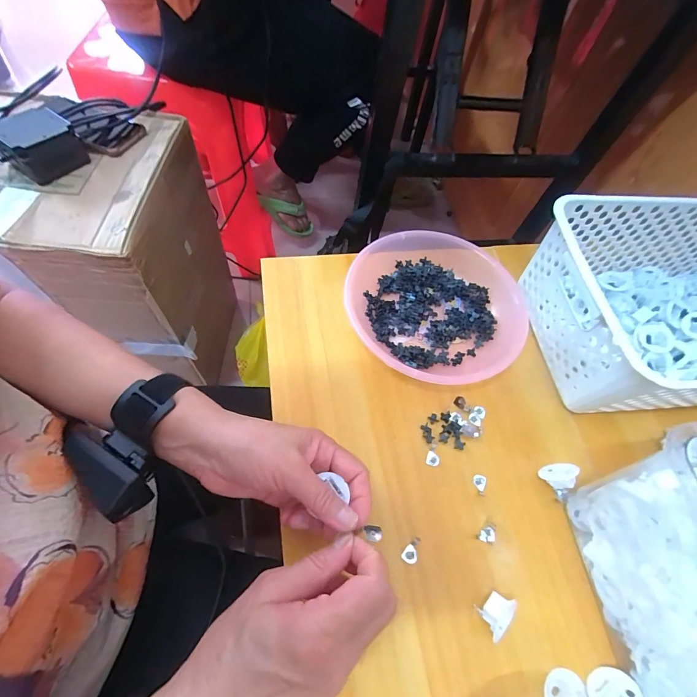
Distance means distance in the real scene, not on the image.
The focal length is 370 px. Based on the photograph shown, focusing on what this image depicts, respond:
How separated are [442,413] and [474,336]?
101mm

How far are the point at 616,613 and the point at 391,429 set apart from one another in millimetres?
217

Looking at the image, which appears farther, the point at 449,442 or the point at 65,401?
the point at 449,442

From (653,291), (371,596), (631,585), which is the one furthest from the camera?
(653,291)

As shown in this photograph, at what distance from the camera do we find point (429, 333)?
40.2 centimetres

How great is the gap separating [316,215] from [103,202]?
740 mm

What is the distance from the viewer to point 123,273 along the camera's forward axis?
474 mm

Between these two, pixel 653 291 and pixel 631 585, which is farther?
pixel 653 291

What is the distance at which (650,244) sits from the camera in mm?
431

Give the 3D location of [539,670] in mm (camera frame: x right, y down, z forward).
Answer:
(144, 243, 276)

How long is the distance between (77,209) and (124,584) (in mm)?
439

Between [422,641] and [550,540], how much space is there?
139mm

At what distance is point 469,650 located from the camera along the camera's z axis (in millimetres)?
277

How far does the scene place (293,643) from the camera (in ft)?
0.628

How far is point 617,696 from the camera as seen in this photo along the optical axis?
0.866 feet

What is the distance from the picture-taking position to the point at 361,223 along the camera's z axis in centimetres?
62.6

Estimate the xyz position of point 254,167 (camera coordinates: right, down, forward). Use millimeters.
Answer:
(-224, -433, 880)

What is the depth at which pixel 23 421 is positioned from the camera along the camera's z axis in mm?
262

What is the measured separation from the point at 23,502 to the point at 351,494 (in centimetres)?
21.4

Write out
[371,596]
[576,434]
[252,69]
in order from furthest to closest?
[252,69] > [576,434] > [371,596]

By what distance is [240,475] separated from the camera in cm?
24.6

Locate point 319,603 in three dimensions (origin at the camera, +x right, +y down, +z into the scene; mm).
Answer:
(-16, 143, 206)
